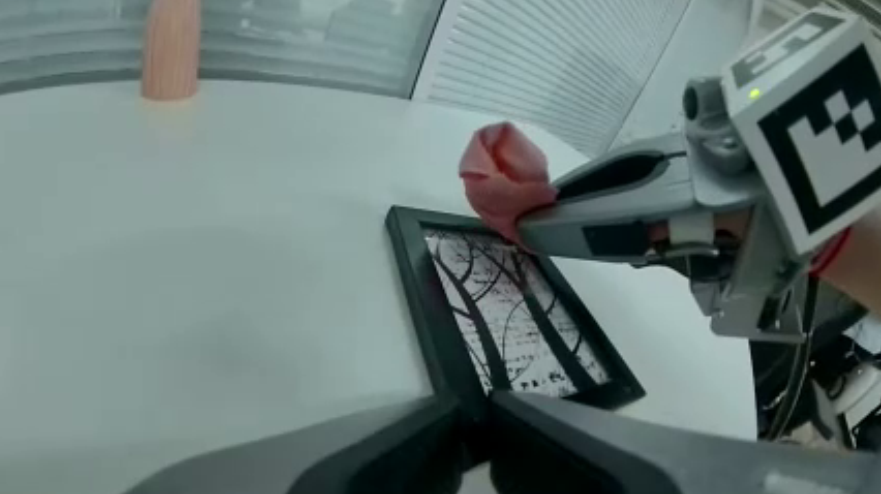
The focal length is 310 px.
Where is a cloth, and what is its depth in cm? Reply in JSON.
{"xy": [503, 174], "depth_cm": 17.5}
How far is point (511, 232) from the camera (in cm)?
19.4
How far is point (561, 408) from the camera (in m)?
0.089
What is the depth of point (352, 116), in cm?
32.6
